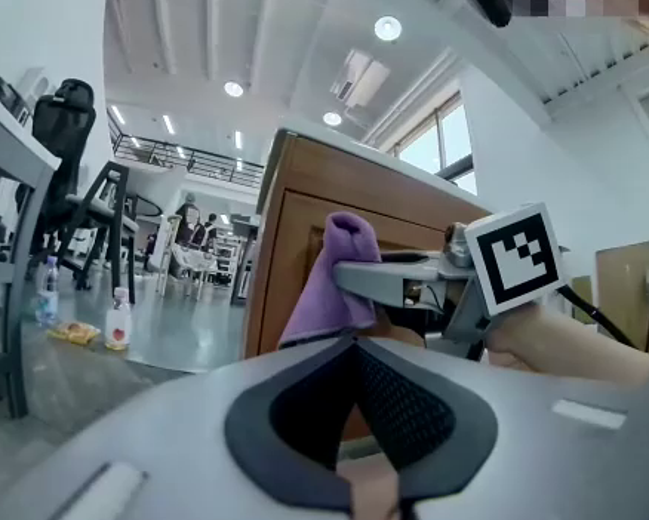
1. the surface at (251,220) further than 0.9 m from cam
yes
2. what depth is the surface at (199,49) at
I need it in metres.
3.92 m
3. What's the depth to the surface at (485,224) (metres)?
0.13 m
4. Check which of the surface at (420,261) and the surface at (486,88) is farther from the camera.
the surface at (486,88)
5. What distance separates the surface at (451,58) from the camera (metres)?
2.95 m
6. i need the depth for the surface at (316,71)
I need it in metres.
4.50 m
